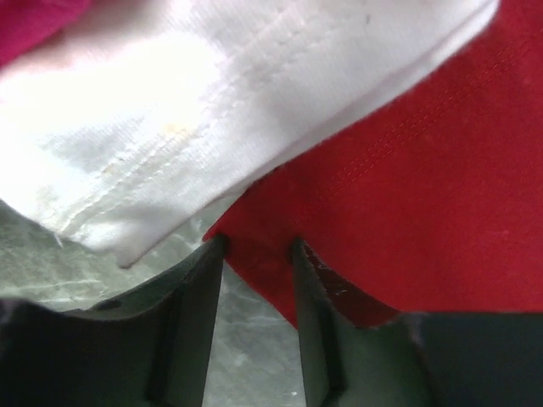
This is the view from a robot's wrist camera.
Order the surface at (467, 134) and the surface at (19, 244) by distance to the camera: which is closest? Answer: The surface at (467, 134)
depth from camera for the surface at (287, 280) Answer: 6.0 inches
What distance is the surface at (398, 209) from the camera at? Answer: 5.4 inches
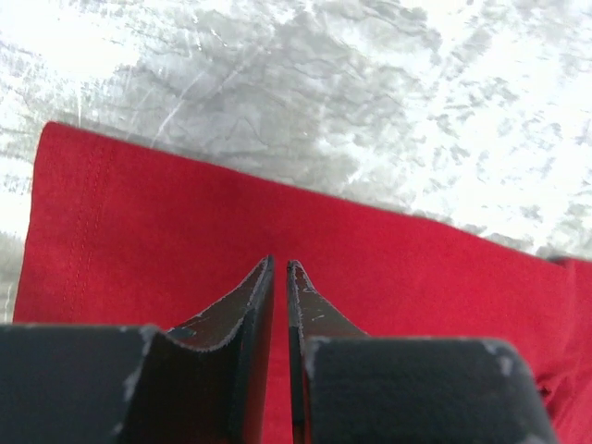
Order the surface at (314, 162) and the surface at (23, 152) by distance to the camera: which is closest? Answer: The surface at (23, 152)
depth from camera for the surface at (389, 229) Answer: 8.1 inches
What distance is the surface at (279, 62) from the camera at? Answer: 6.3 inches
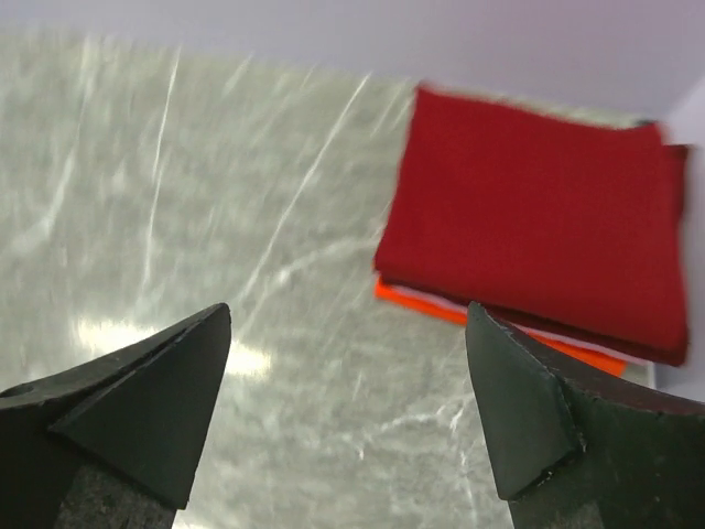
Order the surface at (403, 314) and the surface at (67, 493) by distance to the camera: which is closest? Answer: The surface at (67, 493)
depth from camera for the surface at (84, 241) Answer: 17.9 inches
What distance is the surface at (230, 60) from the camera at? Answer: 21.3 inches
